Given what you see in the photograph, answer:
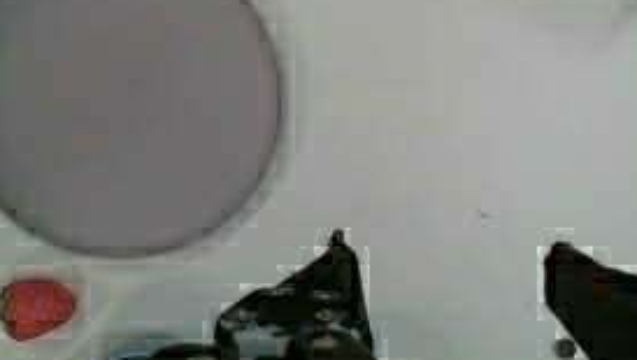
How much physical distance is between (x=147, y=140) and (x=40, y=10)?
0.371 feet

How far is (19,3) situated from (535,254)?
40.6cm

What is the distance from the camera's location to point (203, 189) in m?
0.509

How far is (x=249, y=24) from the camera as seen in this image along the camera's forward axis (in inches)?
19.79

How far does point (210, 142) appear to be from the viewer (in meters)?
0.506

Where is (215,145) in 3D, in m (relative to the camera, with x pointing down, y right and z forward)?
(-0.025, -0.073, 0.506)

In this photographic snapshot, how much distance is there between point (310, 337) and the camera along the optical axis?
0.113 metres

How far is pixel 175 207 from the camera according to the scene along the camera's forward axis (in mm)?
508

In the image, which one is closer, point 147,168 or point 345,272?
point 345,272

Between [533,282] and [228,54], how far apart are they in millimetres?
278

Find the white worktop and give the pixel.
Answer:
(463,84)

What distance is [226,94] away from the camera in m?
0.504

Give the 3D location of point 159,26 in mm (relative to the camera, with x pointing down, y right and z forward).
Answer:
(-107, -111, 496)

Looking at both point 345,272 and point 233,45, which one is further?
point 233,45

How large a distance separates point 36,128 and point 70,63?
51mm

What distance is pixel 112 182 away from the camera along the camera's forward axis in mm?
503

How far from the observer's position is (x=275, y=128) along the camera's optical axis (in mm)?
514
